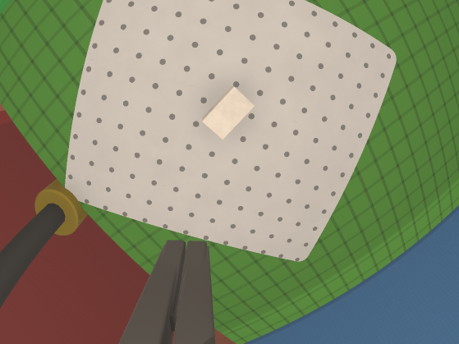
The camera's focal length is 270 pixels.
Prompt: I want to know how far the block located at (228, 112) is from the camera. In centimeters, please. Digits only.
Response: 32.0

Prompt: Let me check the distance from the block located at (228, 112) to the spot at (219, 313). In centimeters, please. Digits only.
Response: 40.6

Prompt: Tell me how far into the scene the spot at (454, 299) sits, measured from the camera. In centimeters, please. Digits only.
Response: 34.9

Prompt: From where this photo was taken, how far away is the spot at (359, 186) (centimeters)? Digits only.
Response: 41.2

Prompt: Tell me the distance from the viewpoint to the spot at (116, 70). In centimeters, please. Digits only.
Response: 32.4

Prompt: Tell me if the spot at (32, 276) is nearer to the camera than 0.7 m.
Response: Yes.

